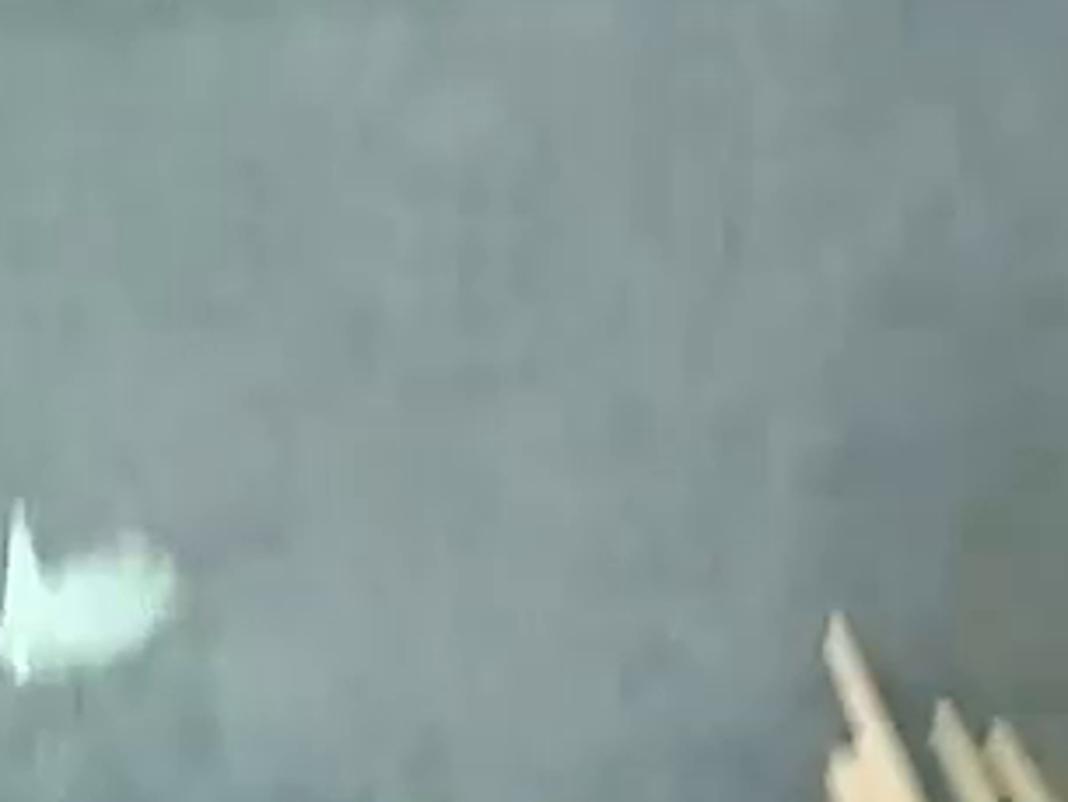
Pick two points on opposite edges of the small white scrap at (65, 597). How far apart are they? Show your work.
Physical size ≈ 4.0 cm
Edge pixels: (4, 592), (178, 608)
Apparent size = sqrt((178 - 4)^2 + (608 - 592)^2) = 175 px
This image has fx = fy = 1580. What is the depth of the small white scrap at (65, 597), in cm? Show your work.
Depth = focal length * physical size / apparent size = 1580 * 4.0 / 175 = 36.1 cm
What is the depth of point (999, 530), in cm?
34.5
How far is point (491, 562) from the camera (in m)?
0.349
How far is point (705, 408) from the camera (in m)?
0.357
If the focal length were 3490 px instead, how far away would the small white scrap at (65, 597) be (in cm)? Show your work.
Depth = focal length * physical size / apparent size = 3490 * 4.0 / 175 = 79.8 cm
